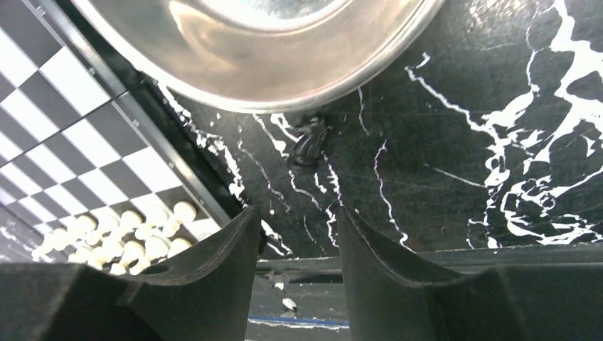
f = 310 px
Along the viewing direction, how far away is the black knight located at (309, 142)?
6.3 inches or so.
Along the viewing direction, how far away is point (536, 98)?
4.8 inches or so.
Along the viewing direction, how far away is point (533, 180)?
5.7 inches or so.
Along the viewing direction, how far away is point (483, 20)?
4.4 inches or so.
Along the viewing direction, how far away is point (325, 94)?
4.1 inches or so.
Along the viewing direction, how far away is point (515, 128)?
5.2 inches or so.
